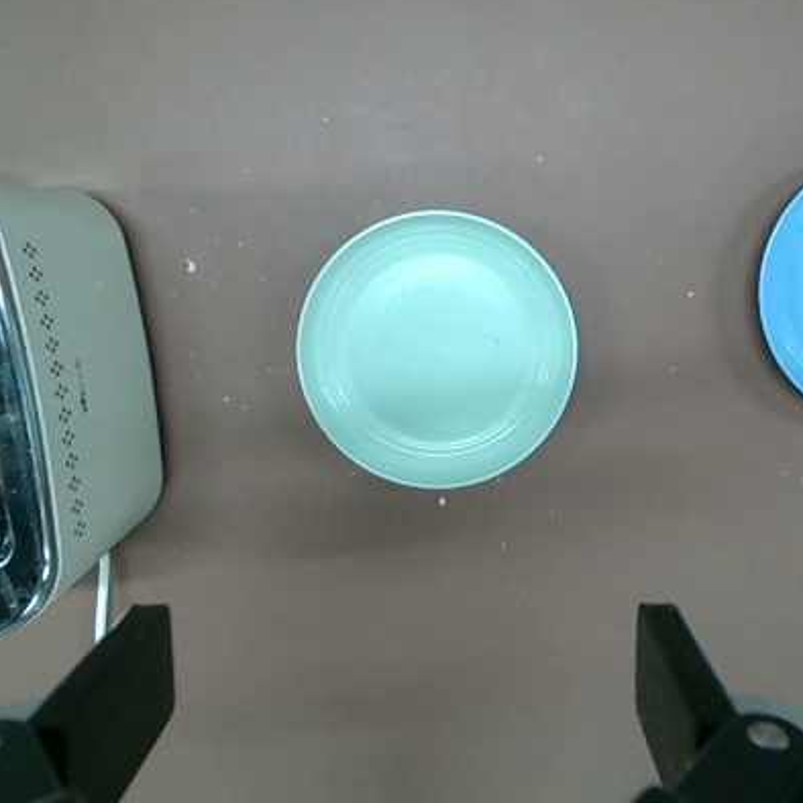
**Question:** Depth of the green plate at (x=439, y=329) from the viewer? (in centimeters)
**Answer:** 57.6 centimeters

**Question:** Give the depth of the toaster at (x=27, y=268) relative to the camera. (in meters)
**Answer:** 0.424 meters

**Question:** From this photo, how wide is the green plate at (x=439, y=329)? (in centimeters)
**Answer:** 19.7 centimeters

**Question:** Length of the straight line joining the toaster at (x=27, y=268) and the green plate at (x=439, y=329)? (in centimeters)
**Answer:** 26.9 centimeters

